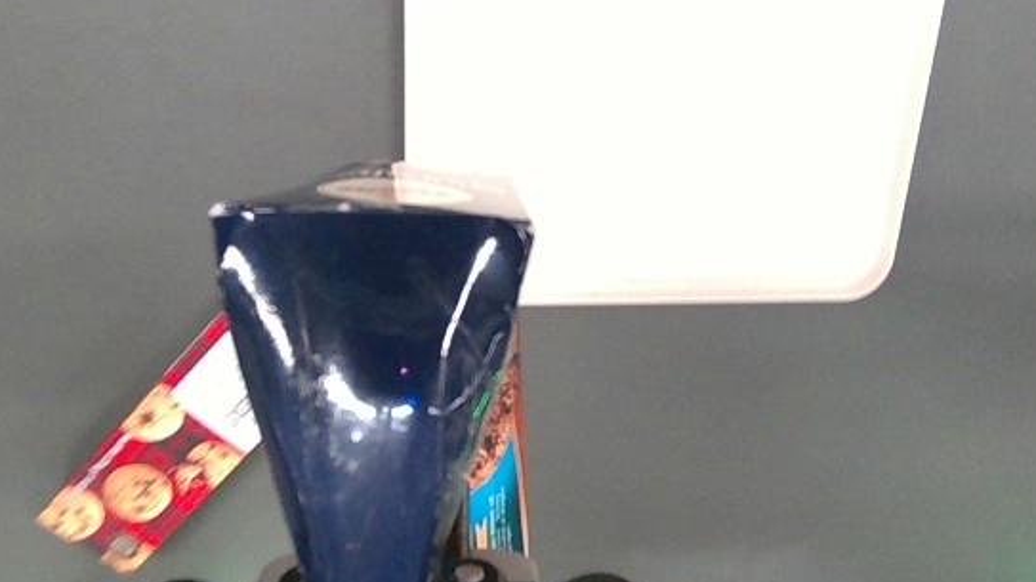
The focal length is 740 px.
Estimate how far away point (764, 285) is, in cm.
53.4
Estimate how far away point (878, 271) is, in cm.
54.0
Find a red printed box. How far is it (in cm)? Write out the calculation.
Pixel: (155, 449)
Opposite edges: (127, 416), (213, 492)
Apparent span = √((213 − 127)² + (492 − 416)²) = 115 px
True span ≈ 7.6 cm
Depth = focal length × true span ÷ apparent span = 740 × 7.6 ÷ 115 = 48.9 cm
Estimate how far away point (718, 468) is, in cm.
57.3
